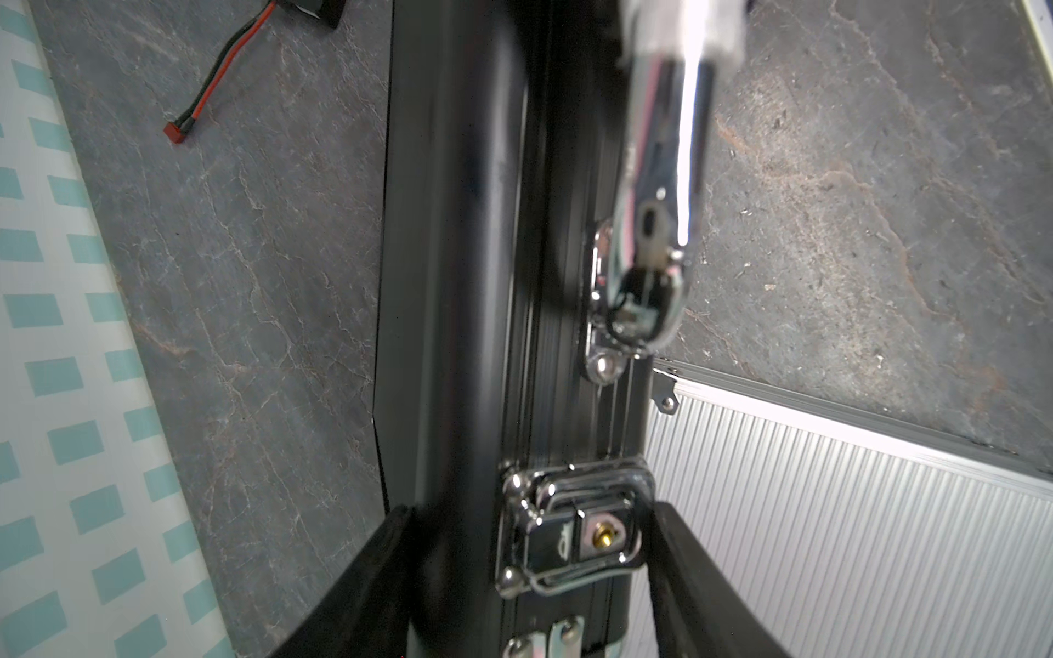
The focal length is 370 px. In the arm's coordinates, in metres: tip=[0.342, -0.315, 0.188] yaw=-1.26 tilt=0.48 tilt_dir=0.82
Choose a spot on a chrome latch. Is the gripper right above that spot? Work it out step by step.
Chrome latch: at (576, 512)
Where the gripper would land: (532, 527)
Offset right in the picture ≈ 0.013 m
Offset up in the picture ≈ 0.015 m
Picture right, in the arm's axes = (cos(yaw), sin(yaw)) = (cos(-1.26), sin(-1.26)) = (0.306, -0.952)
Picture up, in the arm's axes = (-sin(yaw), cos(yaw)) = (0.952, 0.306)
Move = offset right * picture right + offset up * picture up = 0.013 * (0.306, -0.952) + 0.015 * (0.952, 0.306) = (0.018, -0.008) m
New position = tip + move = (0.342, -0.315) + (0.018, -0.008) = (0.360, -0.323) m
Distance to move = sqrt(0.018^2 + (-0.008)^2) = 0.01970 m
Lined up (within 0.02 m)? 0.01970 < 0.02, so yes
